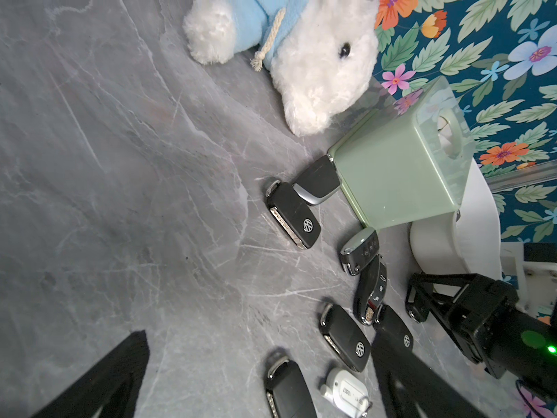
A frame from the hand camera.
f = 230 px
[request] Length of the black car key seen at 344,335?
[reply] about 6.7 cm
